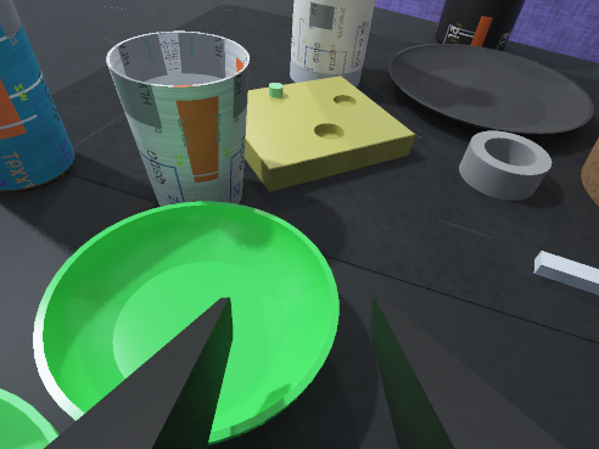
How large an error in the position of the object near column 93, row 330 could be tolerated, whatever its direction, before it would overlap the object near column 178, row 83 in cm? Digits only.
1.3
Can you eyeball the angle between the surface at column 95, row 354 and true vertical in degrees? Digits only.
53
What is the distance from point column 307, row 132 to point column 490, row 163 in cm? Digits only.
11.2
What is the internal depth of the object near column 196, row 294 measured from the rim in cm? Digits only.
2.0
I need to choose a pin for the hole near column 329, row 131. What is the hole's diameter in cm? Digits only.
2.0
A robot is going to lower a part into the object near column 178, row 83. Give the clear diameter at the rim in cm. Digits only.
5.7
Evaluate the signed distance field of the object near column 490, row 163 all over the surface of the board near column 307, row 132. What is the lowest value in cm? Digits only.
3.4
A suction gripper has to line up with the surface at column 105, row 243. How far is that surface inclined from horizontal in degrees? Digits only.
73
